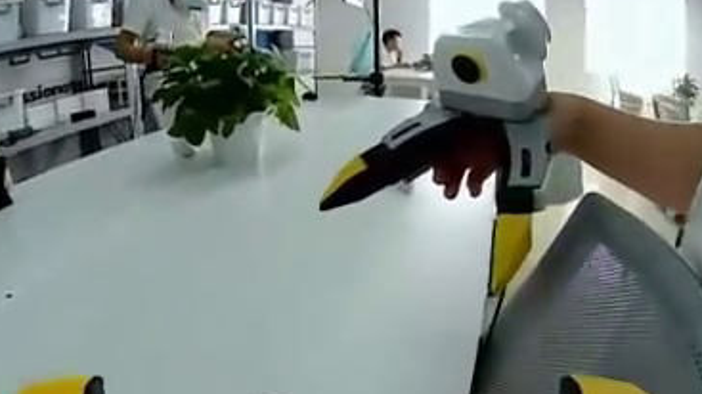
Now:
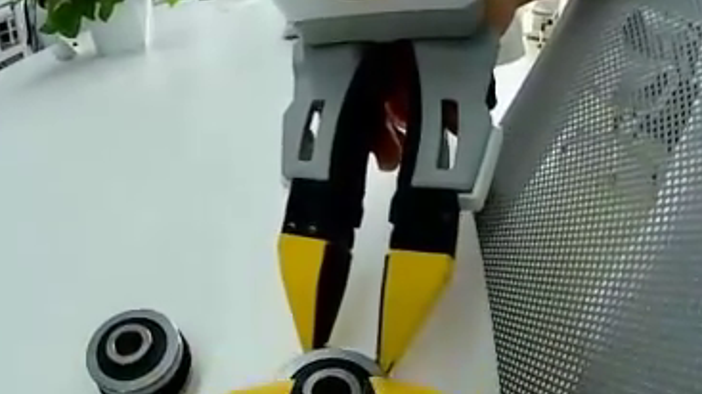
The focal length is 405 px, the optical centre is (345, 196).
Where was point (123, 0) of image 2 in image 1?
[243, 121]
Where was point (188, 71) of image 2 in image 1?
[298, 207]
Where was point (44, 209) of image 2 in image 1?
[199, 317]
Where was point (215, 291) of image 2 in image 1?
[317, 393]
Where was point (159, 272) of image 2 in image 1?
[285, 377]
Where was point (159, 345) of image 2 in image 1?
out of view
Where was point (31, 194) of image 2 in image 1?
[185, 301]
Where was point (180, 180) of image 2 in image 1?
[297, 316]
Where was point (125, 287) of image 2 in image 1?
[264, 383]
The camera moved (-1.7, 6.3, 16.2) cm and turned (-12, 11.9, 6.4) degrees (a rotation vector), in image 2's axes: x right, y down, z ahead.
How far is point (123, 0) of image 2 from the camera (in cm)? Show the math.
In image 1: (243, 121)
Lens distortion: too large to triangulate
Depth by eye ~ 62.0 cm
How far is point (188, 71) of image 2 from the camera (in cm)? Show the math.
In image 1: (298, 207)
Lens distortion: too large to triangulate
Depth by eye ~ 51.4 cm
